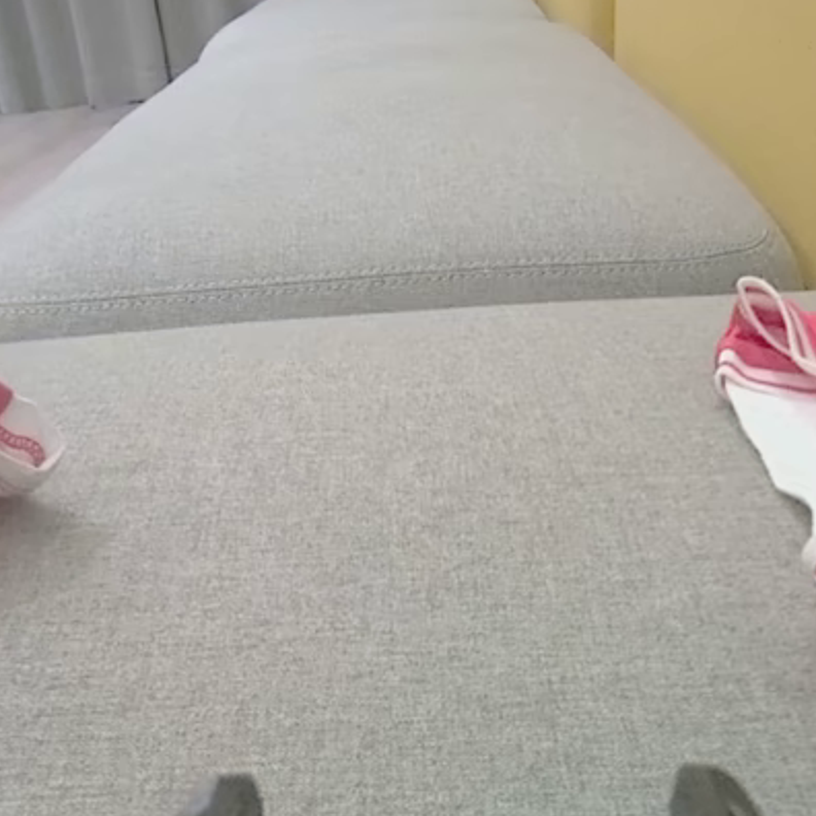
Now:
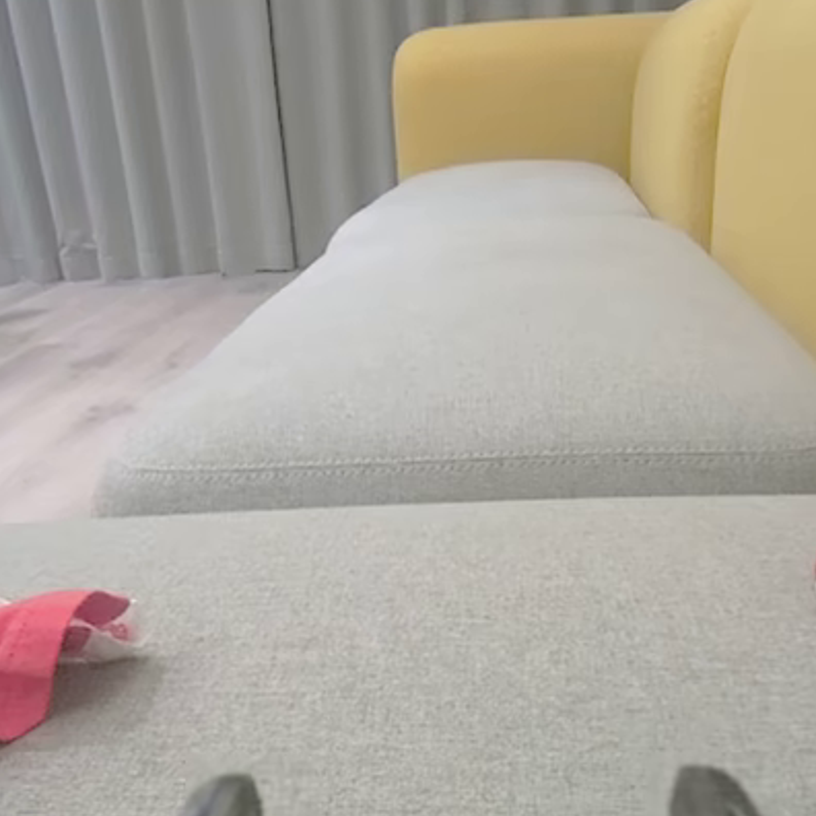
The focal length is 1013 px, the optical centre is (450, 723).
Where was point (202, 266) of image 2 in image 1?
[69, 98]
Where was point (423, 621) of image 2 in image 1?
[271, 436]
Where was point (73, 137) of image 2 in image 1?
out of view
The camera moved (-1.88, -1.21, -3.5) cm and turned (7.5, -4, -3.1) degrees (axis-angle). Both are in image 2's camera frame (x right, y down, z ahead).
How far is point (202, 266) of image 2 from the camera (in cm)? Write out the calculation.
Match in image 1: (69, 98)
Lens distortion: too large to triangulate
Estimated depth: about 372.1 cm
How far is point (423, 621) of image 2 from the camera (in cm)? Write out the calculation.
Match in image 1: (271, 436)
Lens distortion: small
With the camera's turn undone = (271, 436) rotated by (-7.5, 4, 3.1) degrees = (359, 570)
Parallax in x = 359 - 423 = -64 px
Pixels from centre = 359 - 450 = -91 px
Depth = (focal length * move right - pixels from centre * move ahead) / parallax = (1013 * (-1.88) - (-91) * (-3.5)) / (-64) = (-1904.44 - 318.5) / (-64) = -2222.94 / (-64) = 34.7 cm
